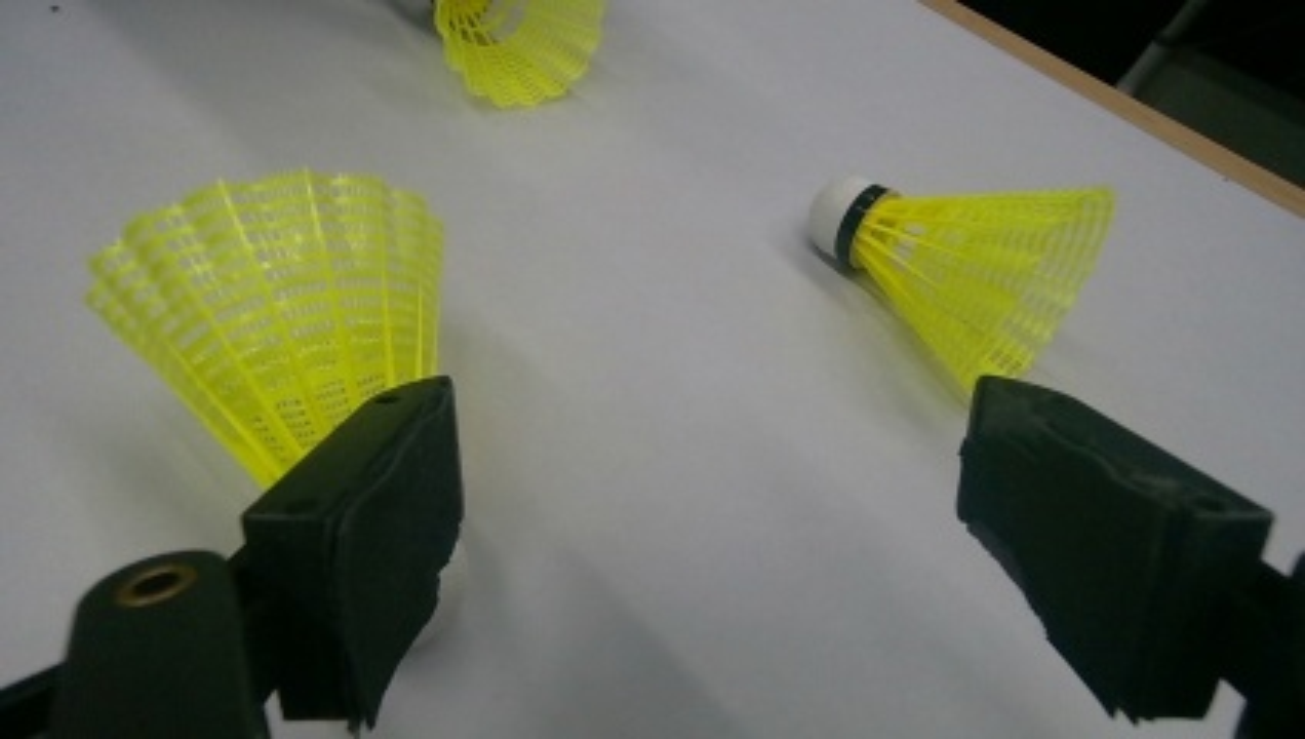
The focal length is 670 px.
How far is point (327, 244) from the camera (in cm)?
11.5
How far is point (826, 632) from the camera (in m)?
0.14
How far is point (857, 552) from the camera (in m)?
0.15
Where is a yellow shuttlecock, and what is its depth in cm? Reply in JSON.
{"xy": [266, 284], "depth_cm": 10.9}
